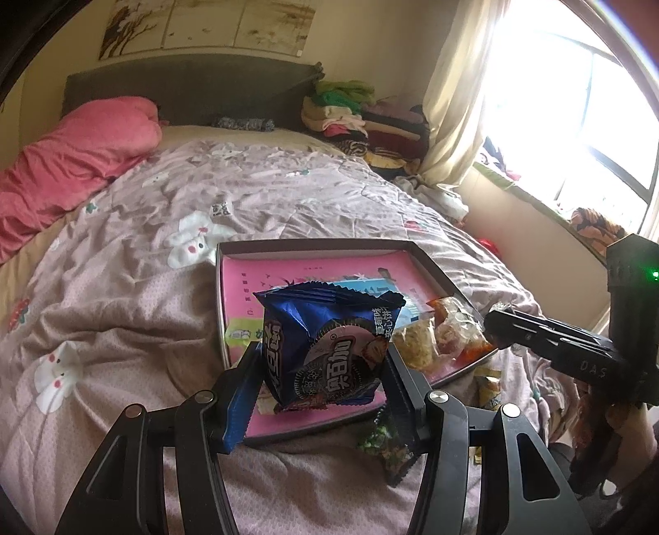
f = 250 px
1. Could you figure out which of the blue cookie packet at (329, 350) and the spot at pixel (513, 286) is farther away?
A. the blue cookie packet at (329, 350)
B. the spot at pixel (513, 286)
B
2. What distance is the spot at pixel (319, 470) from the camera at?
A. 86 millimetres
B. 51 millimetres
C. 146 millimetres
C
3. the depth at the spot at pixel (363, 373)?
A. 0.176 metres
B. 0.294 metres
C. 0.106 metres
C
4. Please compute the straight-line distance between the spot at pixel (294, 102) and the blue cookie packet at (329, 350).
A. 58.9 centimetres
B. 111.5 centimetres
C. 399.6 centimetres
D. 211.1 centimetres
D
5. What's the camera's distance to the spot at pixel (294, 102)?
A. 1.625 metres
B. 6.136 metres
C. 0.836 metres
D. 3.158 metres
A
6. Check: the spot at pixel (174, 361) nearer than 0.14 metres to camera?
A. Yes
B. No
B
